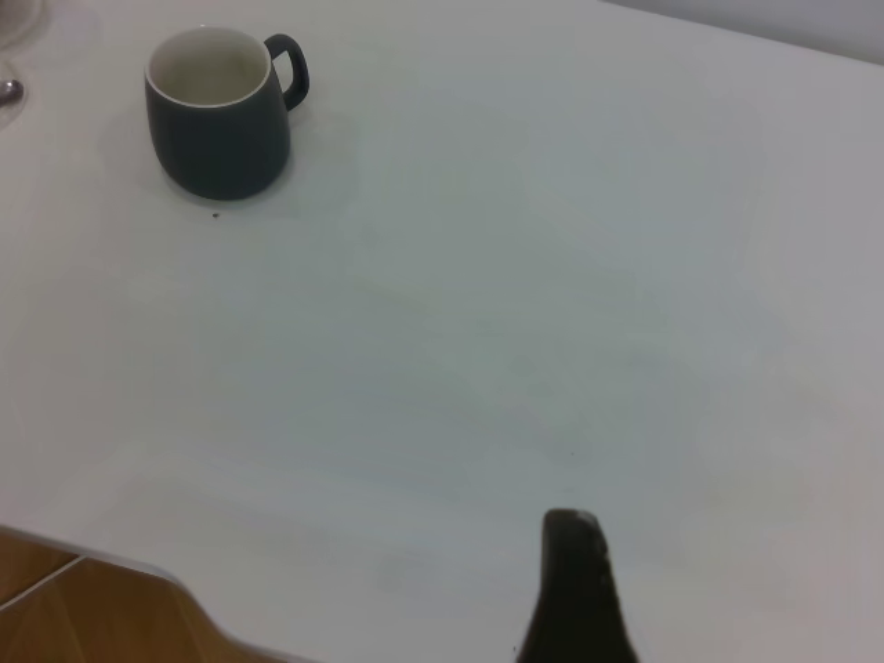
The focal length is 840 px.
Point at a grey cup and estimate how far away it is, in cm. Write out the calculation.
Position in the image: (217, 116)
Endpoints: (212, 200), (233, 30)
Apparent span = sqrt((233 - 212)^2 + (200 - 30)^2) = 171 px
Actual span ≈ 11.4 cm
Depth = focal length * actual span / apparent span = 840 * 11.4 / 171 = 56.0 cm
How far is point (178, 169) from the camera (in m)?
0.583
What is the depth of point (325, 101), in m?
0.656
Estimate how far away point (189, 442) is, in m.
0.502
